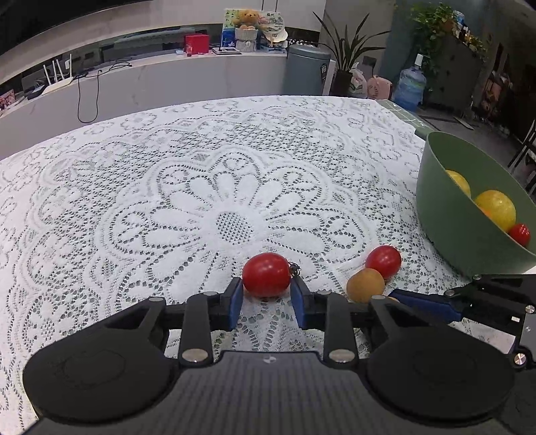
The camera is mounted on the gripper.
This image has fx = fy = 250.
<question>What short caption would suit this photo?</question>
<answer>Gripper reaching for a cherry tomato</answer>
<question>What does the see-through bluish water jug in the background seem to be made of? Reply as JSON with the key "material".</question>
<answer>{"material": "plastic"}</answer>
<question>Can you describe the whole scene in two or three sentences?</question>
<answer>A black gripper is over a table with a white lace-patterned covering, with a small round red fruit between its fingers. More small round fruits lie to the right, near a green bowl holding yellow and red produce. Behind the table are a pale counter with assorted items, a potted plant and a water jug.</answer>
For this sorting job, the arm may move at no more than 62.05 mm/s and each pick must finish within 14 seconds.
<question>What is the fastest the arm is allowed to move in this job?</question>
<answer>The arm may move at no more than 62.05 mm/s.</answer>
<question>The tomato at <266, 274> width?</question>
<answer>29 mm</answer>
<question>What's the camera depth reading for the worktop at <134, 200>?</question>
<answer>217 mm</answer>
